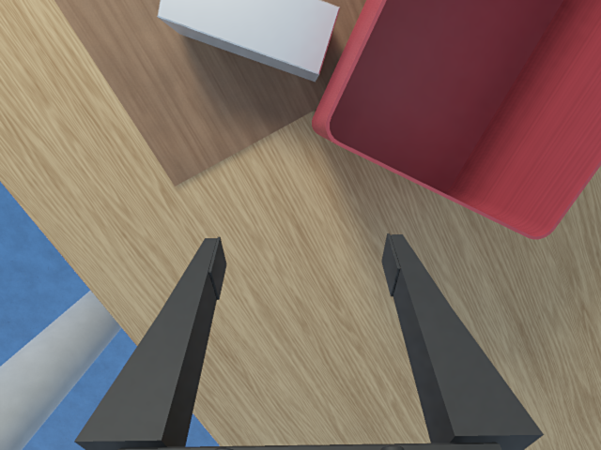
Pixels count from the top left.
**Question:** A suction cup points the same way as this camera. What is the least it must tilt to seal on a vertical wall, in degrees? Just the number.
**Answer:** 73

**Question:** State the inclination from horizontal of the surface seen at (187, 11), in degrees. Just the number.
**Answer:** 0

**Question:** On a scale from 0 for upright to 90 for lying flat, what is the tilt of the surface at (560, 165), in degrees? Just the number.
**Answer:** 0

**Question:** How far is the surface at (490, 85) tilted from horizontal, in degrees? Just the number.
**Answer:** 0

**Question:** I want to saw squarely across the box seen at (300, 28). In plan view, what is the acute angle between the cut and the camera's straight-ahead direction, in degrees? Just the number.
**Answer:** 18

